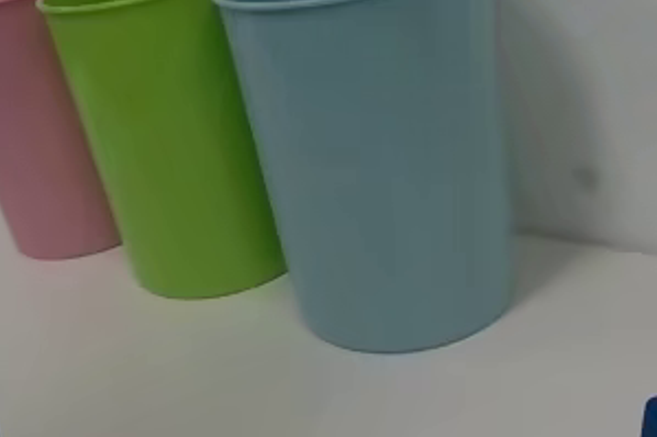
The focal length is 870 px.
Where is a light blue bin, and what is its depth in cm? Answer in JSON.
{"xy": [374, 106], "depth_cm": 45.8}
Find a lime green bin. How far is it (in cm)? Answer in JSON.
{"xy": [150, 73], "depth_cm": 55.5}
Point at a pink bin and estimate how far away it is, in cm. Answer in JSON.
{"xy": [1, 62], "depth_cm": 65.5}
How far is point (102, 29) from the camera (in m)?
0.54
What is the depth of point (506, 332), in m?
0.52
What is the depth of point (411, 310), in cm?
51.3
